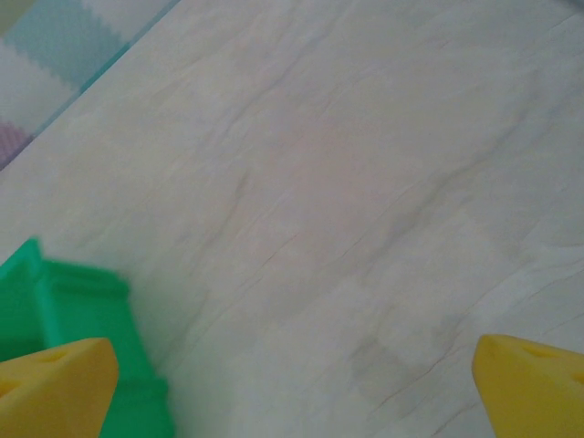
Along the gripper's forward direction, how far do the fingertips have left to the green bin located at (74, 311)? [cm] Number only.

12.0

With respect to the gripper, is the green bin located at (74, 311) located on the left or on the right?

left

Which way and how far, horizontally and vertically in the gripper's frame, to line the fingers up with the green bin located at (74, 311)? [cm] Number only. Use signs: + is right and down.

(-14.7, 8.9)

